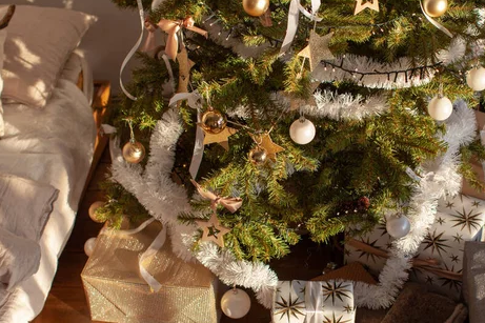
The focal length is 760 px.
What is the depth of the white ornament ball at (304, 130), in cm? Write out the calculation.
Edge pixels: (302, 116), (302, 145)
Real size ≈ 5.5 cm
Size in pixels = 145 − 116 = 29 px
Distance from the camera = focal length × real size ÷ size in pixels = 760 × 5.5 ÷ 29 = 144.1 cm
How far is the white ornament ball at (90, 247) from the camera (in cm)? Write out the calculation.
Edge pixels: (93, 237), (87, 256)
Real size ≈ 5.3 cm
Size in pixels = √((93 − 87)² + (256 − 237)²) = 20 px
Distance from the camera = focal length × real size ÷ size in pixels = 760 × 5.3 ÷ 20 = 201.4 cm
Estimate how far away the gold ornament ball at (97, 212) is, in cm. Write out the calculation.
Edge pixels: (98, 200), (98, 223)
Real size ≈ 5.8 cm
Size in pixels = 223 − 200 = 23 px
Distance from the camera = focal length × real size ÷ size in pixels = 760 × 5.8 ÷ 23 = 191.7 cm
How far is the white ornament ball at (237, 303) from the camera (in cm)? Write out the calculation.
Edge pixels: (235, 287), (235, 319)
Real size ≈ 7.8 cm
Size in pixels = 319 − 287 = 32 px
Distance from the camera = focal length × real size ÷ size in pixels = 760 × 7.8 ÷ 32 = 185.2 cm
